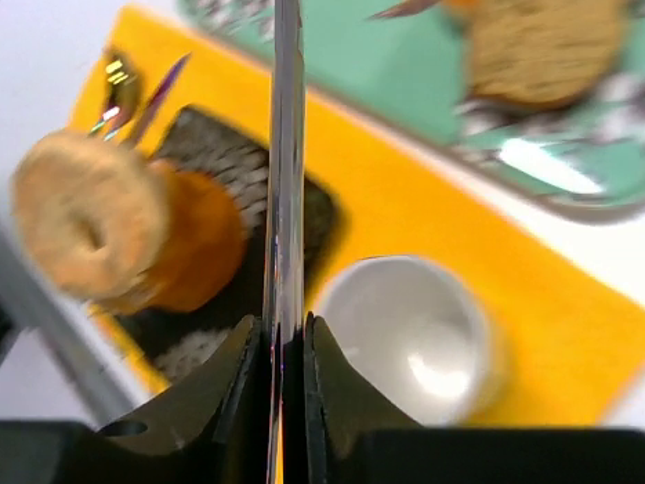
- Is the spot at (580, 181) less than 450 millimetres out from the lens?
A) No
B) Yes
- B) Yes
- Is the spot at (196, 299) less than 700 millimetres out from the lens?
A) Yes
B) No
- A) Yes
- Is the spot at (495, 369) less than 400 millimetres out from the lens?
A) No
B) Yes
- B) Yes
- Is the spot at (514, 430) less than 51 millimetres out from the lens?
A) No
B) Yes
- B) Yes
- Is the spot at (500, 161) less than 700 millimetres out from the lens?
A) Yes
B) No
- A) Yes
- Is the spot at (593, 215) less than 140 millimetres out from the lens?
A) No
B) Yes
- A) No
